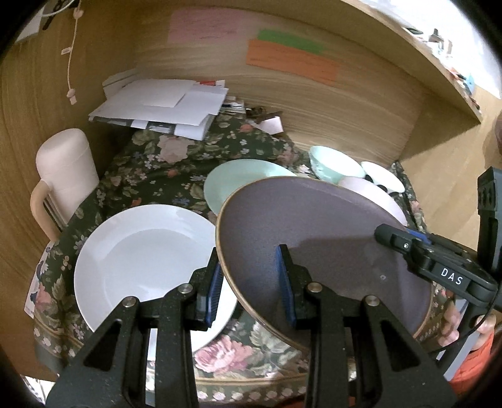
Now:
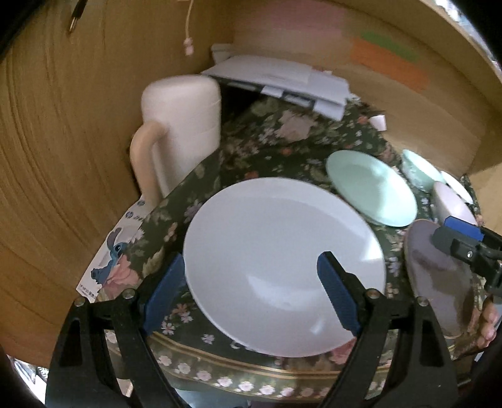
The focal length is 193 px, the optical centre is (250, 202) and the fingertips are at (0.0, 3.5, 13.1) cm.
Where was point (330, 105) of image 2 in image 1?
[188, 127]
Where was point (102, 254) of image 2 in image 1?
[34, 282]
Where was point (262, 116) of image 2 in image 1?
[142, 145]
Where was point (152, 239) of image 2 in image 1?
[53, 269]
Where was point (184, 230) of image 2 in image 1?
[75, 261]
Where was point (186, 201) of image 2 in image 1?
[73, 238]
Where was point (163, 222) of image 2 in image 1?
[58, 257]
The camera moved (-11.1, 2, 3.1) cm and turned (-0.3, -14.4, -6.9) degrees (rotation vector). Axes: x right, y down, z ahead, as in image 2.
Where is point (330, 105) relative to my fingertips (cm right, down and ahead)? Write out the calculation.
In image 1: (188, 127)
Lens distortion: too large to triangulate
Depth ≈ 21.1 cm
Right of the camera ≈ 10.2 cm
Down from the camera ≈ -12.5 cm
Offset = (right, down, depth) - fingertips = (10.2, -12.5, 21.1) - (0.0, 3.5, 13.1) = (10.2, -16.0, 8.0) cm
Would closing now pinch that exact spot? no
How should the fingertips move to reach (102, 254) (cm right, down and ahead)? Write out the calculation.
In image 1: (34, 282)
Lens distortion: too large to triangulate
Depth ≈ 14.5 cm
Right of the camera ≈ -14.8 cm
Down from the camera ≈ 5.1 cm
Offset = (right, down, depth) - fingertips = (-14.8, 5.1, 14.5) - (0.0, 3.5, 13.1) = (-14.8, 1.6, 1.4) cm
Would closing now pinch that exact spot? no
